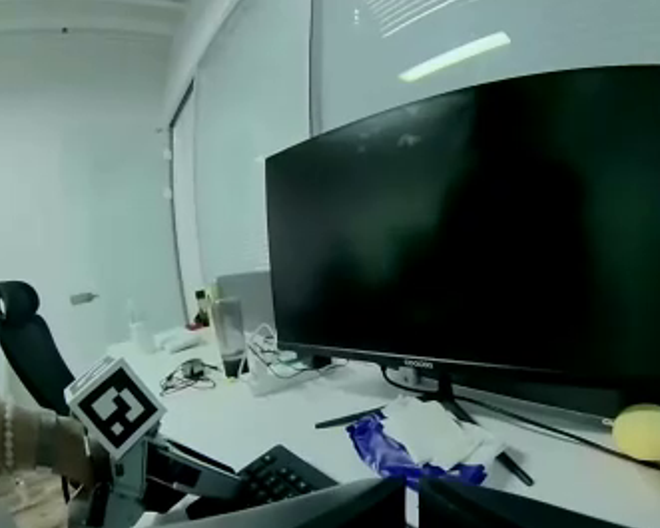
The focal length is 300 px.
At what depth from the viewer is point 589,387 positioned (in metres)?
0.227

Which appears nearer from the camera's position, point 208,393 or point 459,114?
point 459,114

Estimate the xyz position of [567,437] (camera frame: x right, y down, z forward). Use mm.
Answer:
(304, 221, 269)

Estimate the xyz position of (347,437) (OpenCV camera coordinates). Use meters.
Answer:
(0.016, 0.253, 0.400)

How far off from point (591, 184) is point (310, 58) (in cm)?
95.7

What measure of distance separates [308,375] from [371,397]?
19.9 centimetres

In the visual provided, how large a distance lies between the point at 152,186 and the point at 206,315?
1721 mm

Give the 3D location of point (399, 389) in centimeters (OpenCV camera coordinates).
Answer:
(12.8, 24.0, 53.5)

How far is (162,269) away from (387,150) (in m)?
2.807

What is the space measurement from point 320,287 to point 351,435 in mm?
239

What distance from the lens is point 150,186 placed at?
8.906 feet

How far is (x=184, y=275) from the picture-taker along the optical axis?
102.38 inches

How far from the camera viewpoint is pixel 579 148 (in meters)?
0.249

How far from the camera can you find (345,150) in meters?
0.468

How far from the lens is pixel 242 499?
0.269 m

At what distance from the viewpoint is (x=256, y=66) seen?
127.3 centimetres

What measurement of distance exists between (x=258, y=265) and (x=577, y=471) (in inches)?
49.62

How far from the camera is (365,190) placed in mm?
441

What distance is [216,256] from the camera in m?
1.777

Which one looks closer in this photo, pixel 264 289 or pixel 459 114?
pixel 459 114

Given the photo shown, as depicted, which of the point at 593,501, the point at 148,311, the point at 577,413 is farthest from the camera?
the point at 148,311

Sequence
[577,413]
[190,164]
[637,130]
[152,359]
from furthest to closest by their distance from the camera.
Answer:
[190,164] → [152,359] → [577,413] → [637,130]

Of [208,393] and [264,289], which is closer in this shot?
[208,393]
